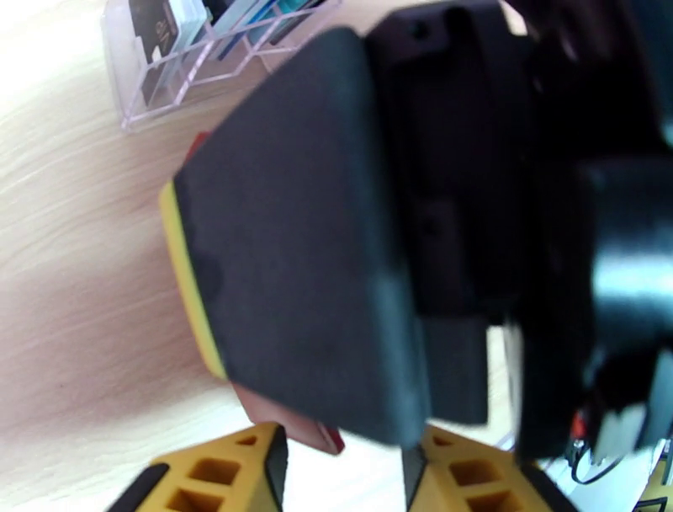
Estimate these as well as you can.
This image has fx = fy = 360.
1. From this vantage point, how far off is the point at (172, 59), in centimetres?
12.9 cm
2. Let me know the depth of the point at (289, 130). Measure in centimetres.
3.9 cm
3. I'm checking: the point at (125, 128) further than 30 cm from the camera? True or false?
false
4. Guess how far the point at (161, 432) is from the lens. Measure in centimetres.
14.3 cm
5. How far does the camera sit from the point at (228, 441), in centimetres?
7.5 cm
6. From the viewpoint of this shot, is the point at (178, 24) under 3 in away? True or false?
false
